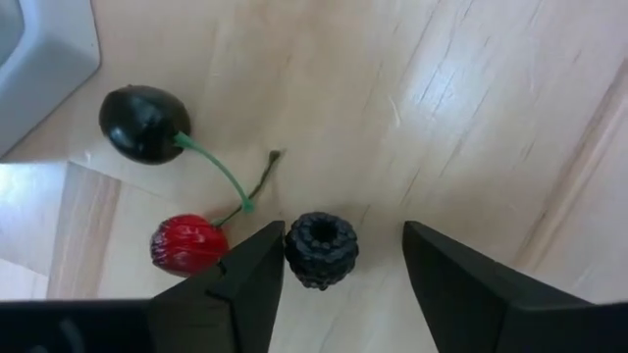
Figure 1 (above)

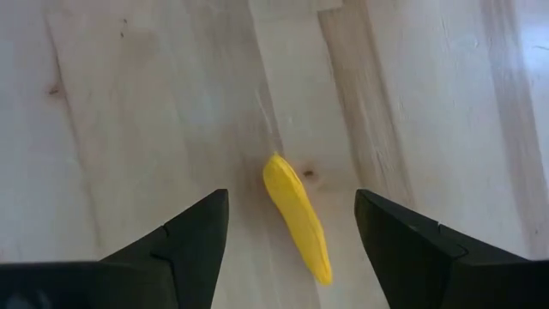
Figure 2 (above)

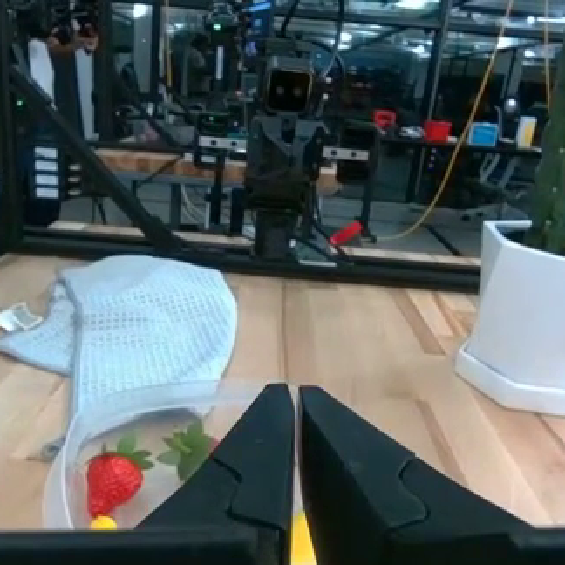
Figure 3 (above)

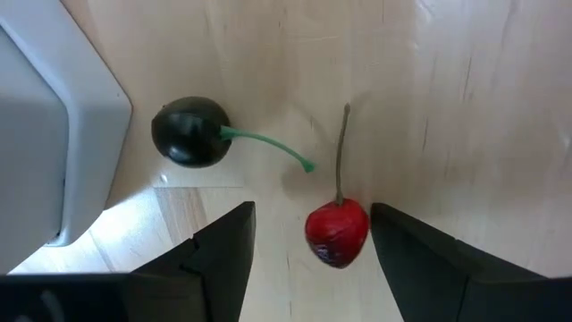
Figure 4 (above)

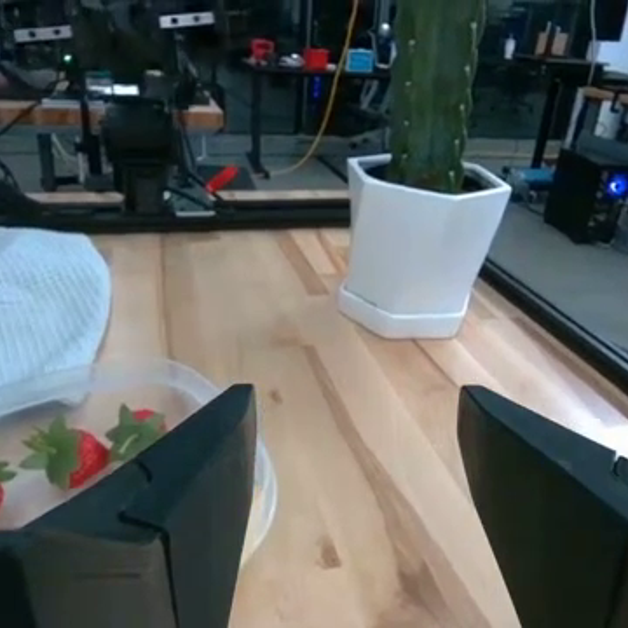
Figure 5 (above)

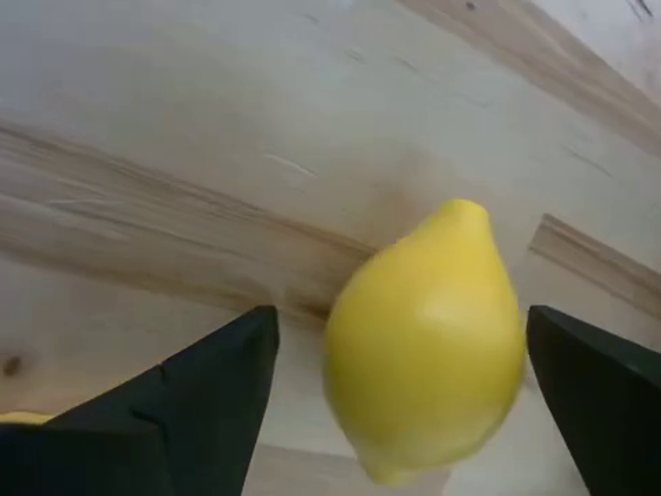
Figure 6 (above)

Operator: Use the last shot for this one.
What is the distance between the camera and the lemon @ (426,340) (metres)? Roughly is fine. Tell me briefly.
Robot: Maybe 0.09 meters.
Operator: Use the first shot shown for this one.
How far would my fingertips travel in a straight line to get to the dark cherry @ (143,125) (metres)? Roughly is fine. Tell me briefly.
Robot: 0.07 meters in a straight line.
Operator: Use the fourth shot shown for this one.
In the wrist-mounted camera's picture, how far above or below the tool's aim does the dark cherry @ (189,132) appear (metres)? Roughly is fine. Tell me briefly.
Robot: That's 0.03 meters up, gripper frame.
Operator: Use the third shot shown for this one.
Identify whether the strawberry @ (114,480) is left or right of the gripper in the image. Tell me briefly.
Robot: The answer is left.
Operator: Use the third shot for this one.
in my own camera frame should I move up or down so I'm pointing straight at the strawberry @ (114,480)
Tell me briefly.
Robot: Camera frame says down.
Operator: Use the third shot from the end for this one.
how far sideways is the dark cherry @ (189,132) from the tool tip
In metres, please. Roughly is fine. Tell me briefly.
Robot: Probably 0.04 meters left.
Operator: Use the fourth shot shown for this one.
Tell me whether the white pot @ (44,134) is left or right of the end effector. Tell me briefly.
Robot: Left, that's it.
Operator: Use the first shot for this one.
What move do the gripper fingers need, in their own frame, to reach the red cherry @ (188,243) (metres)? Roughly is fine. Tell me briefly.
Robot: The red cherry @ (188,243) is 0.05 meters left, 0.00 meters down and 0.00 meters back.
